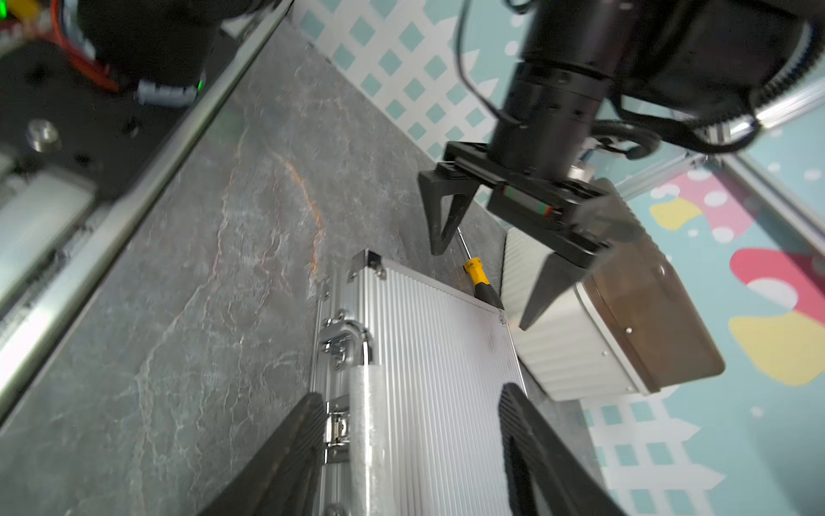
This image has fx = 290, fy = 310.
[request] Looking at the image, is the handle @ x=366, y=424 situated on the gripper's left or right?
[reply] Left, that's it.
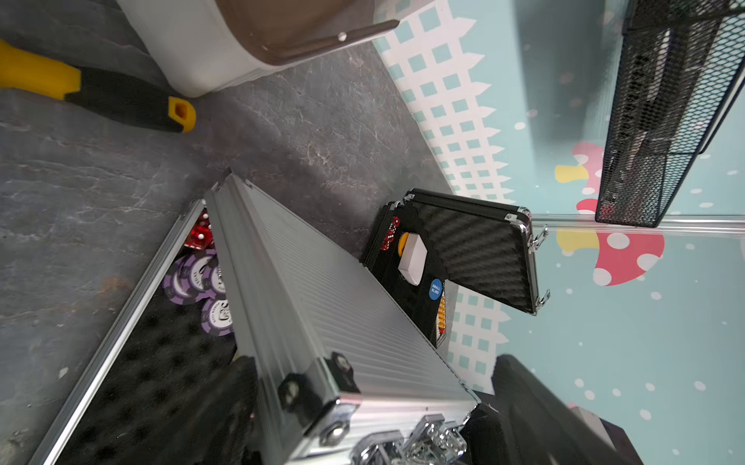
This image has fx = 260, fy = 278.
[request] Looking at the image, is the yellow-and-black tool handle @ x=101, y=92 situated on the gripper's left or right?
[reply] Left, that's it.
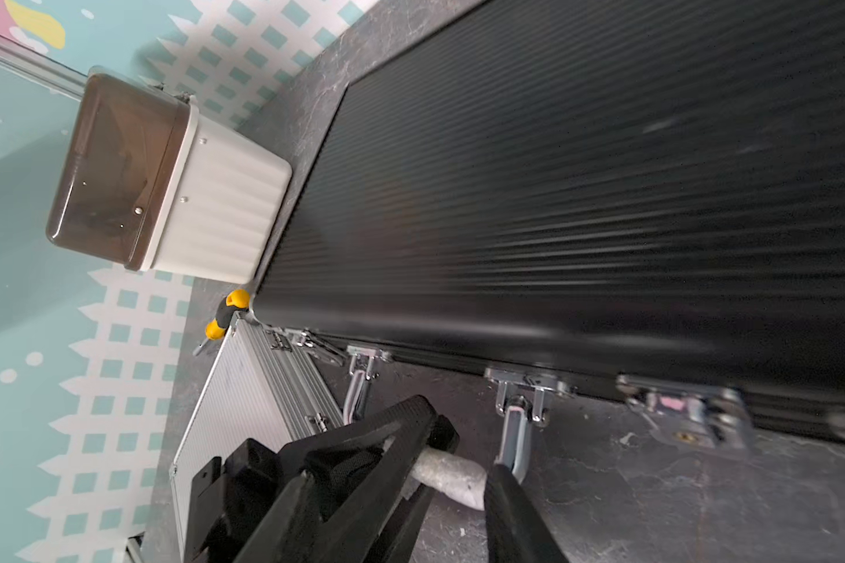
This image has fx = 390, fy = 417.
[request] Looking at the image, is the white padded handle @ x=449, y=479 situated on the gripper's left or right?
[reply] Right, that's it.
